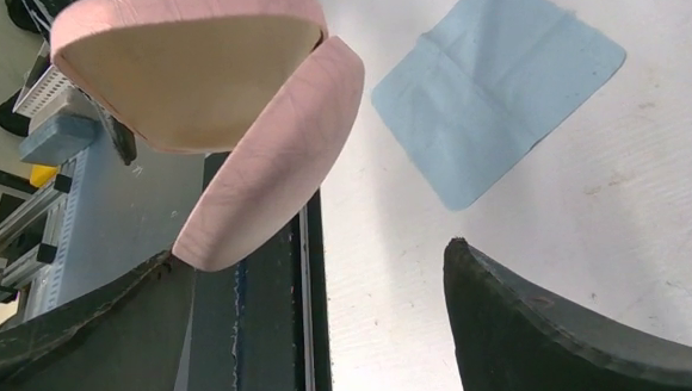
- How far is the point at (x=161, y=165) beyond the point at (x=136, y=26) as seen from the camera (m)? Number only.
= 0.537
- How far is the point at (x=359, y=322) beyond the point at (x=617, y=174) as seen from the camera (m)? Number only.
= 0.075
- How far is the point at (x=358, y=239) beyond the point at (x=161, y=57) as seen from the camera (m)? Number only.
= 0.270
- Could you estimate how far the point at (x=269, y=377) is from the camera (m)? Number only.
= 0.385
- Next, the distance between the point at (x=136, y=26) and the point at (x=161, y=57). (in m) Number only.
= 0.012
